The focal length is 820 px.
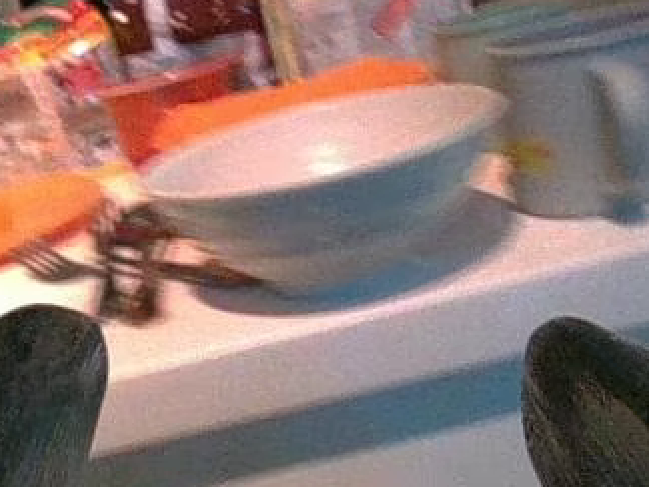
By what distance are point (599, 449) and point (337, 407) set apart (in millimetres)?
278

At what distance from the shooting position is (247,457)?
0.361 metres

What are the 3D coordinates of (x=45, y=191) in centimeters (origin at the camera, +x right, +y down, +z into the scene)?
(-23.9, -4.5, 68.2)

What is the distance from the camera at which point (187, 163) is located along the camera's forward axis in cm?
40.3

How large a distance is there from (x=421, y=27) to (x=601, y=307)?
361mm

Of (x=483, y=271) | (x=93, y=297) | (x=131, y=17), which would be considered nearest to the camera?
(x=483, y=271)

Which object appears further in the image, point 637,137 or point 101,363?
point 637,137

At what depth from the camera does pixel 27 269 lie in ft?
1.653

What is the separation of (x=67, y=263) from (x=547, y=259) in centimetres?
28.3

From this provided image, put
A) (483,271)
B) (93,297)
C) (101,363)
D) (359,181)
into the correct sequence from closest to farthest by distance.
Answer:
1. (101,363)
2. (359,181)
3. (483,271)
4. (93,297)

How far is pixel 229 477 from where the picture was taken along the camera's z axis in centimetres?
36.4

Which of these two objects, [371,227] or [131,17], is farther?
[131,17]

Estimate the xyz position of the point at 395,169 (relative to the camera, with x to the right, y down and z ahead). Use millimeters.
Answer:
(25, -27, 301)

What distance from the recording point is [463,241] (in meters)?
0.384

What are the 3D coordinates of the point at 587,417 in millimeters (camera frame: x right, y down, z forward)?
(27, 18, 87)

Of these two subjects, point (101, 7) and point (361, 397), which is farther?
point (101, 7)

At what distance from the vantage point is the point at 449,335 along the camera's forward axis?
0.335 meters

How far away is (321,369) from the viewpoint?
33.2 centimetres

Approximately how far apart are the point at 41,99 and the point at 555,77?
19.53 inches

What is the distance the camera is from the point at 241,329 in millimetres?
347

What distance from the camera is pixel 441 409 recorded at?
0.365 metres

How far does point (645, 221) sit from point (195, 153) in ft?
0.688

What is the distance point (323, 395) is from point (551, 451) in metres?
0.243
